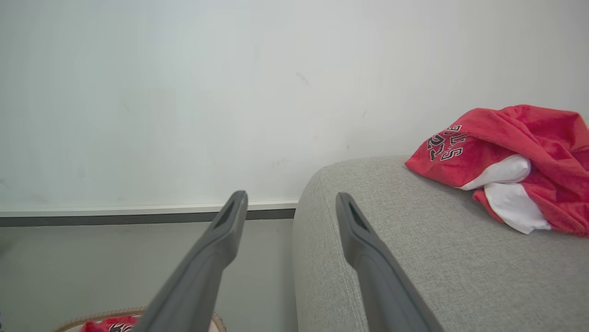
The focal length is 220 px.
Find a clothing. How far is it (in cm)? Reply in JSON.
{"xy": [510, 152], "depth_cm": 22.0}
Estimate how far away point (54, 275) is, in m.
0.566
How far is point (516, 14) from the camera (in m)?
0.475
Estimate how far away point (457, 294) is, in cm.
17.6
